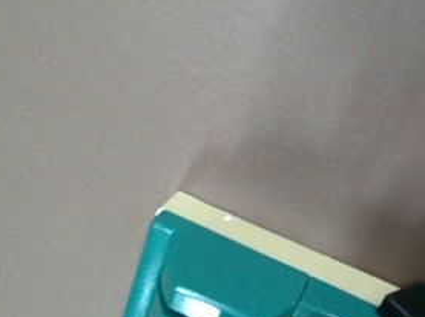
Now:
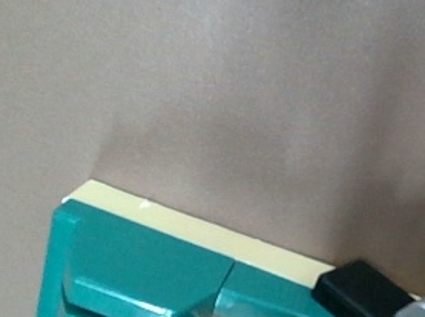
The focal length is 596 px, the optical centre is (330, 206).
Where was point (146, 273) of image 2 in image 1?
[234, 284]
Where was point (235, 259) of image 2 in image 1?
[310, 275]
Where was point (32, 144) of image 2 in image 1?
[129, 156]
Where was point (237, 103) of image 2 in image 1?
[320, 133]
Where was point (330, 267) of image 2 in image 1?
[395, 287]
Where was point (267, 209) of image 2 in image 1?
[338, 229]
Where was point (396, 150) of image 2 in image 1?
out of view
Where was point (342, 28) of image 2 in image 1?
[424, 73]
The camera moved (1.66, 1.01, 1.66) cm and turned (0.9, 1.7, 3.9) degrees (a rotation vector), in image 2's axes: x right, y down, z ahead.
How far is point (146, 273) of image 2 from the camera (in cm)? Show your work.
In image 1: (234, 284)
Lens distortion: small
With the camera's turn undone = (234, 284) rotated by (-0.9, -1.7, -3.9) degrees = (221, 301)
Disparity in x = 221 − 146 = 75 px
Pixels from centre = 221 − 330 = -109 px
Depth = (focal length × move right − pixels from centre × move ahead) ÷ disparity = (596 × 1.66 − (-109) × 1.66) ÷ 75 = (989.36 − (-180.94)) ÷ 75 = 1170.3 ÷ 75 = 15.6 cm
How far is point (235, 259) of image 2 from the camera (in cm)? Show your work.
In image 1: (310, 275)
Lens distortion: small
With the camera's turn undone = (310, 275) rotated by (-0.9, -1.7, -3.9) degrees = (297, 286)
Disparity in x = 297 − 235 = 62 px
Pixels from centre = 297 − 330 = -33 px
Depth = (focal length × move right − pixels from centre × move ahead) ÷ disparity = (596 × 1.66 − (-33) × 1.66) ÷ 62 = (989.36 − (-54.78)) ÷ 62 = 1044.14 ÷ 62 = 16.8 cm
